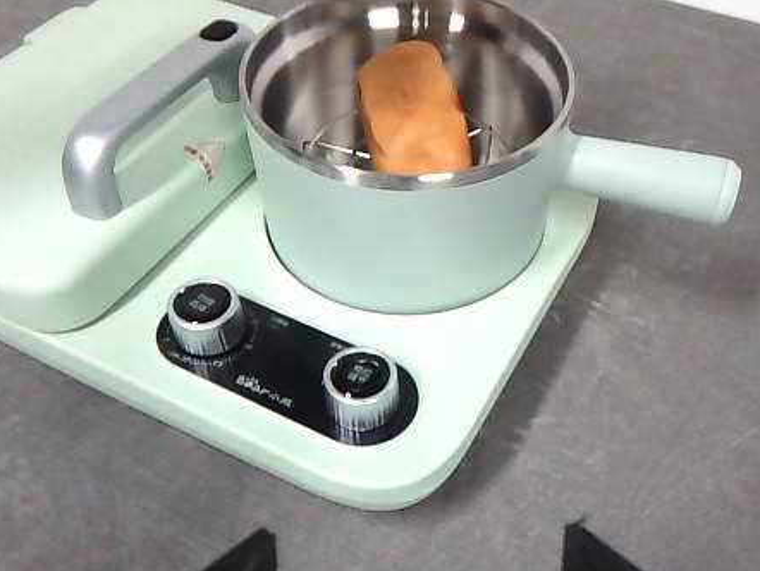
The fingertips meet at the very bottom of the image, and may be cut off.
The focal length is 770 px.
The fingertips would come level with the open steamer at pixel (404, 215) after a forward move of 9.1 in.
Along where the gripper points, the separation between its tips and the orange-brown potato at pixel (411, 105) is 10.7 in.
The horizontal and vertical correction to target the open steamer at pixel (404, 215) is 0.2 in left and 0.5 in up.
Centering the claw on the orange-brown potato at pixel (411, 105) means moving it 0.1 in left and 2.2 in up.
